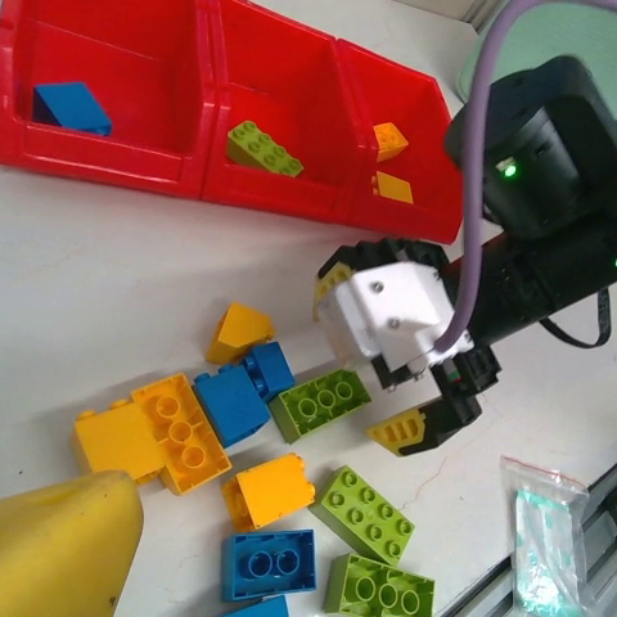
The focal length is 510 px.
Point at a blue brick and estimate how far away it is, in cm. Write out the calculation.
Location: (262, 564)
Endpoints: (221, 568), (314, 562)
Apparent size = sqrt((314 - 221)^2 + (568 - 562)^2) = 93 px
Physical size ≈ 5.2 cm
Depth = focal length * physical size / apparent size = 510 * 5.2 / 93 = 28.5 cm
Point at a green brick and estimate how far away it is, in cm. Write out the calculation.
Location: (348, 507)
Endpoints: (326, 486), (401, 553)
Apparent size = sqrt((401 - 326)^2 + (553 - 486)^2) = 101 px
Physical size ≈ 6.4 cm
Depth = focal length * physical size / apparent size = 510 * 6.4 / 101 = 32.3 cm
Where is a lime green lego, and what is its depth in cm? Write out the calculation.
Location: (369, 588)
Endpoints: (329, 582), (433, 595)
Apparent size = sqrt((433 - 329)^2 + (595 - 582)^2) = 105 px
Physical size ≈ 6.7 cm
Depth = focal length * physical size / apparent size = 510 * 6.7 / 105 = 32.5 cm
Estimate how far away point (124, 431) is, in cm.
25.7
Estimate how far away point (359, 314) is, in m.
0.24
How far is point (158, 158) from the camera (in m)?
0.34
